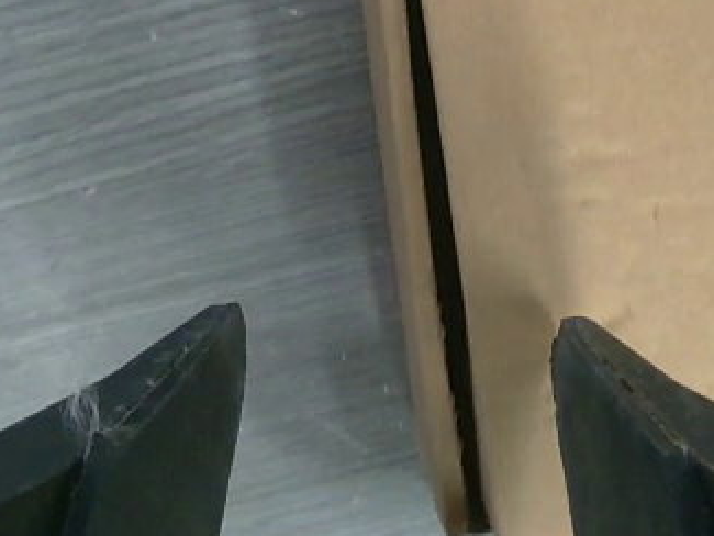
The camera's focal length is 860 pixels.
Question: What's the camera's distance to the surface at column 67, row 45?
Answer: 21.5 cm

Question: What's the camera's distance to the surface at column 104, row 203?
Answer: 22.5 cm

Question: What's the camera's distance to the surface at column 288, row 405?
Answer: 24.2 cm

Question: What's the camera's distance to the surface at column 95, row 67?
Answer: 21.6 cm

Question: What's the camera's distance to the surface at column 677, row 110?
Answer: 15.9 cm

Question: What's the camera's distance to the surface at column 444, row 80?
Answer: 15.5 cm

